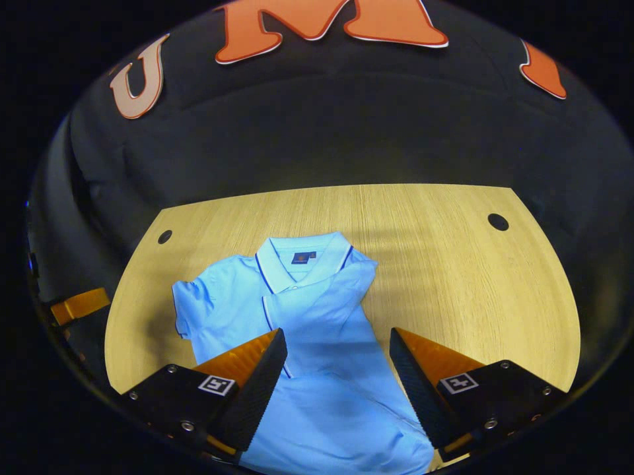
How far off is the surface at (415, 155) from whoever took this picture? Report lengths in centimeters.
38.4
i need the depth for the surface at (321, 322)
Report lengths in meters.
0.277
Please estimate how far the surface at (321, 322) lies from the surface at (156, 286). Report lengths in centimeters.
40.9
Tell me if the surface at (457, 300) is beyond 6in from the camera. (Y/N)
Y.
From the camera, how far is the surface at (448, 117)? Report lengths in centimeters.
27.7
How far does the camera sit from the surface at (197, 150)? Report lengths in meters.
0.382
